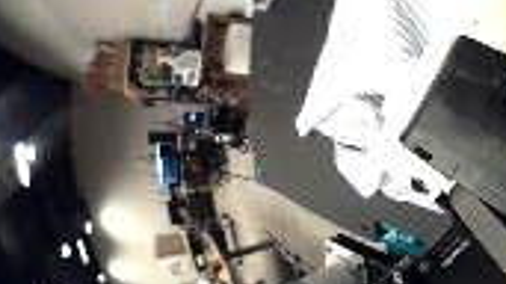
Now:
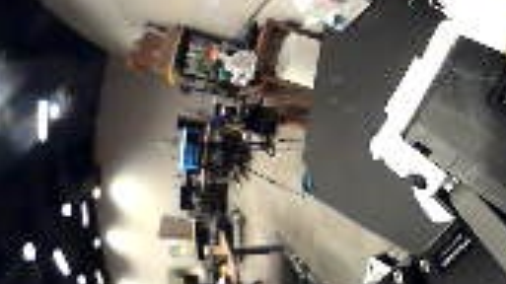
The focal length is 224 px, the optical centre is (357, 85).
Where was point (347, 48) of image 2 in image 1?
[272, 28]
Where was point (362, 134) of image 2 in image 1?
[291, 113]
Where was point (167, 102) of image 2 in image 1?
[134, 118]
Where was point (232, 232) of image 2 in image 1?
[223, 237]
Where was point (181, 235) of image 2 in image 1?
[178, 251]
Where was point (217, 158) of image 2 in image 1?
[195, 166]
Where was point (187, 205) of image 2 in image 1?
[177, 219]
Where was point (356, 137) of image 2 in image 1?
[286, 116]
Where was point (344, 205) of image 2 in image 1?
[288, 189]
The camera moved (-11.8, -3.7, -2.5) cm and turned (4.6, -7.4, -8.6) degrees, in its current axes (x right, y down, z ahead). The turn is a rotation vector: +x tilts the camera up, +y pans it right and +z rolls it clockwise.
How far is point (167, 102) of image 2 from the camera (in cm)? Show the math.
In image 1: (134, 118)
Lens distortion: too large to triangulate
Estimated depth ≈ 458.8 cm
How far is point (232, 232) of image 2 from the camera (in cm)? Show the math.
In image 1: (223, 237)
Lens distortion: too large to triangulate
Estimated depth ≈ 372.7 cm
